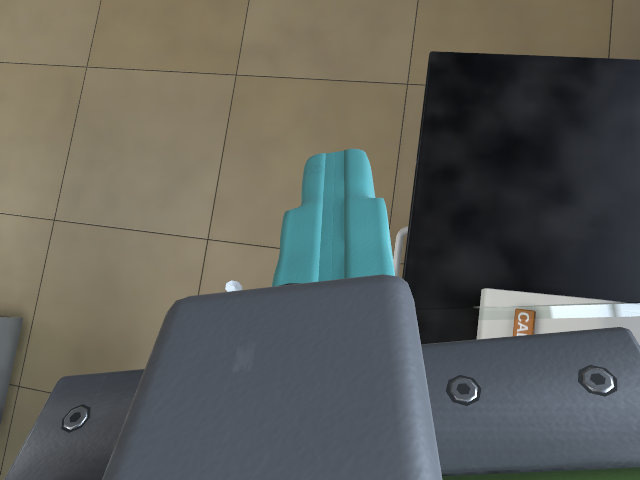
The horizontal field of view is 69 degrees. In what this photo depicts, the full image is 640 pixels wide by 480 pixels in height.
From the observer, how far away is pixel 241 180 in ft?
4.571

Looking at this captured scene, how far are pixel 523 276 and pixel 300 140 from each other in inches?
40.20

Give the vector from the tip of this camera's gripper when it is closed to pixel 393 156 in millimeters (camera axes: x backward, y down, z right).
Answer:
(-1167, -220, 202)

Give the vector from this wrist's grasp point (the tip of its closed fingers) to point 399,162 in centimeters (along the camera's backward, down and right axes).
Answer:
(-116.1, -20.2, 21.8)

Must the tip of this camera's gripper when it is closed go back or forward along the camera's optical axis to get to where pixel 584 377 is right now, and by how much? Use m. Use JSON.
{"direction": "back", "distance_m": 0.093}

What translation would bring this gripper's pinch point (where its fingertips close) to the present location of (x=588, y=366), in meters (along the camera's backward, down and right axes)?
(0.092, 0.036, 0.030)

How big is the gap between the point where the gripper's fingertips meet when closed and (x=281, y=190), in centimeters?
122.3

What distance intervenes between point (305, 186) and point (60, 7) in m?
1.882

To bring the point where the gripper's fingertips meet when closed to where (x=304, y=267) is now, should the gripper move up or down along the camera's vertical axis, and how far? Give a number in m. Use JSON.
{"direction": "down", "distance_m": 0.024}

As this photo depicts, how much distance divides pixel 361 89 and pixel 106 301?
99.5cm

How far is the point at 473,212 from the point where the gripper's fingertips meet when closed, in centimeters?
33.8

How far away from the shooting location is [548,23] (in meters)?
1.302

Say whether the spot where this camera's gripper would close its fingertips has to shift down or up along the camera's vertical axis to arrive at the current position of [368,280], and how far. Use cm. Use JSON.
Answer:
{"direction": "down", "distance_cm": 2.3}

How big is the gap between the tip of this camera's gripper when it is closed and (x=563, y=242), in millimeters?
365

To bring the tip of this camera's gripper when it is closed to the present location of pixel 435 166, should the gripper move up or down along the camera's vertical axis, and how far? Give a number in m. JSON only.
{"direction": "up", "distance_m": 0.057}

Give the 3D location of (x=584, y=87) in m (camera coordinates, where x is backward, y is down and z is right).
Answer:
(-0.461, -0.151, 0.262)

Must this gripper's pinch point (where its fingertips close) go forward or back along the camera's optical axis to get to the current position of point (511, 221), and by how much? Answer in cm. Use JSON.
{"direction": "forward", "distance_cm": 29.8}

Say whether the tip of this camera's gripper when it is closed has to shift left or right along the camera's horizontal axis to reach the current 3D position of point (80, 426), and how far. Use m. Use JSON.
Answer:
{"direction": "left", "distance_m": 0.045}

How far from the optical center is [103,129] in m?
1.500

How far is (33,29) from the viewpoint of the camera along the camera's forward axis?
5.266ft
